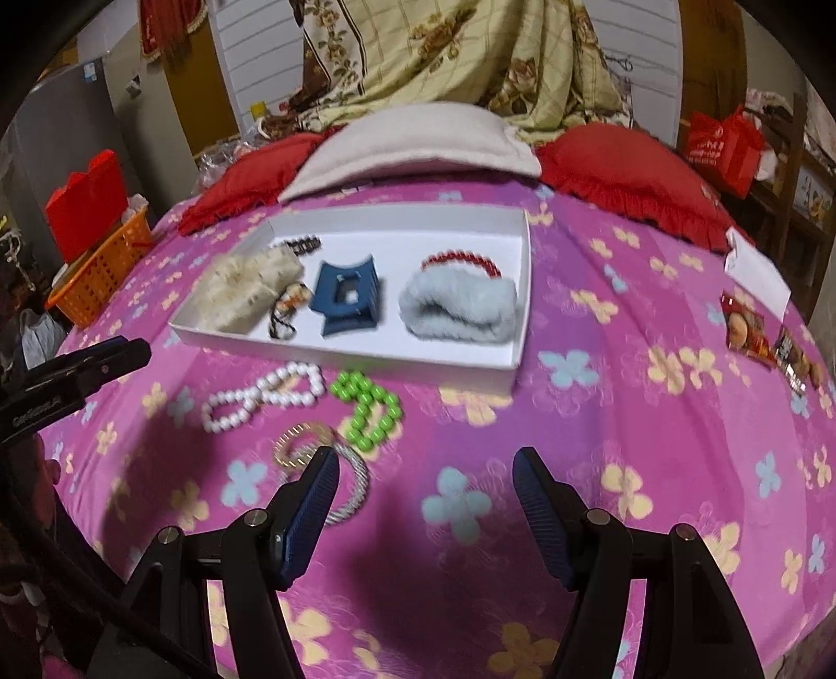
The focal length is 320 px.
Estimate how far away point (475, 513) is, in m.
0.158
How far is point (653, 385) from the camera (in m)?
0.186
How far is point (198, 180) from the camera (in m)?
0.800
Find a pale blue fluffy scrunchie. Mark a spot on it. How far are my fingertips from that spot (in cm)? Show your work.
Where the fingertips would meet: at (423, 459), depth ~ 12.9 cm
Pale blue fluffy scrunchie: at (445, 303), depth ~ 21.0 cm
Forward = object depth - fingertip depth = 21.0 - 12.9 = 8.1 cm
Right of the fingertips ~ 1.5 cm
Down from the fingertips ~ -8.1 cm
Total distance = sqrt(forward**2 + right**2 + down**2) = sqrt(8.1**2 + 1.5**2 + (-8.1)**2) = 11.6 cm
